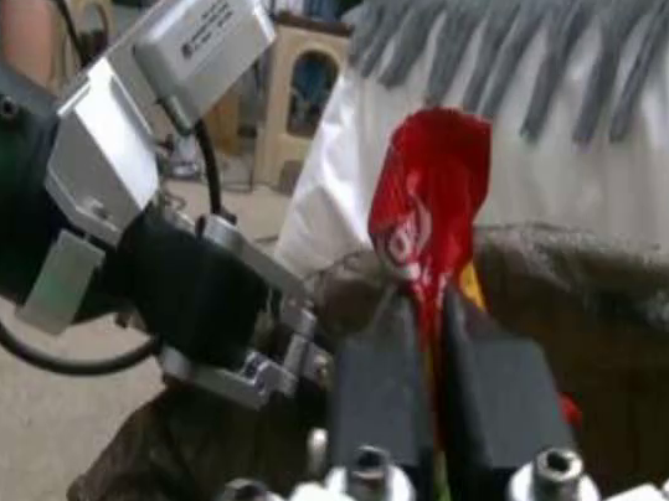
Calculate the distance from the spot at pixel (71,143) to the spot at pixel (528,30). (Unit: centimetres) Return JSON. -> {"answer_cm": 41}
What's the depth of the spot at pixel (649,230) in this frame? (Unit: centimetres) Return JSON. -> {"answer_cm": 39}
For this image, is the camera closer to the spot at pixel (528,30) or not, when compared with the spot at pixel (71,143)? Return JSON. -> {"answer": false}
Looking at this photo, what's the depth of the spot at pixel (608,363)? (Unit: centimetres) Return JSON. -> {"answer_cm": 18}
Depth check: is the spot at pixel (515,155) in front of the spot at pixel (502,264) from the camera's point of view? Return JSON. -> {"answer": false}
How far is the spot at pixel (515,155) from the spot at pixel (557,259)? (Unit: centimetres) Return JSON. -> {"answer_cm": 33}
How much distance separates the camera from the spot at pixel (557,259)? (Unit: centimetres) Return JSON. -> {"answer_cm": 19}
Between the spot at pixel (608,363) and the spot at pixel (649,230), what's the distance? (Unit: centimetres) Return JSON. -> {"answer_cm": 24}
